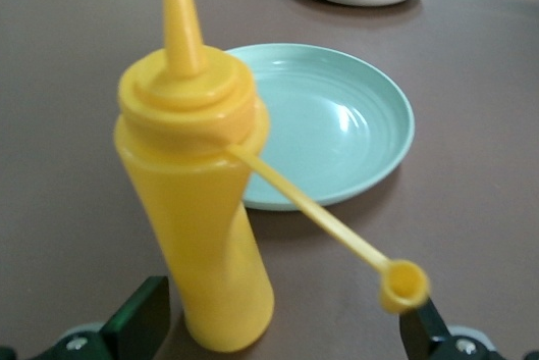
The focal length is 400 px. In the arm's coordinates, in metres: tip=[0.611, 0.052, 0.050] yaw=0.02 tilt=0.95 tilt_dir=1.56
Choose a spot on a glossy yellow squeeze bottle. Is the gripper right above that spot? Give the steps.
Glossy yellow squeeze bottle: at (191, 103)
Going straight down, the gripper lands at: (288, 341)
Offset right in the image ≈ -0.024 m
Offset up in the image ≈ 0.000 m
Image right, in the arm's axes = (cos(yaw), sin(yaw)) = (cos(0.02), sin(0.02)) = (1.000, 0.020)
Image up, in the arm's axes = (-sin(yaw), cos(yaw)) = (-0.020, 1.000)
Move = offset right × image right + offset up × image up = -0.024 × (1.000, 0.020) + 0.000 × (-0.020, 1.000) = (-0.024, 0.000) m
Target = tip + move = (0.611, 0.052) + (-0.024, 0.000) = (0.587, 0.052) m
Length of the move = √((-0.024)² + 0.000²) = 0.024 m
Lined up (within 0.02 m)? 0.024 ≥ 0.02, so no
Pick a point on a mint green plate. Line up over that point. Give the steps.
Mint green plate: at (342, 118)
Going straight down, the gripper lands at: (288, 341)
Offset right in the image ≈ 0.040 m
Offset up in the image ≈ 0.179 m
Image right, in the arm's axes = (cos(yaw), sin(yaw)) = (cos(0.02), sin(0.02)) = (1.000, 0.020)
Image up, in the arm's axes = (-sin(yaw), cos(yaw)) = (-0.020, 1.000)
Move = offset right × image right + offset up × image up = 0.040 × (1.000, 0.020) + 0.179 × (-0.020, 1.000) = (0.036, 0.180) m
Target = tip + move = (0.611, 0.052) + (0.036, 0.180) = (0.647, 0.232) m
Length of the move = √(0.036² + 0.180²) = 0.184 m
Lined up before the move (within 0.02 m)? 0.184 ≥ 0.02, so no
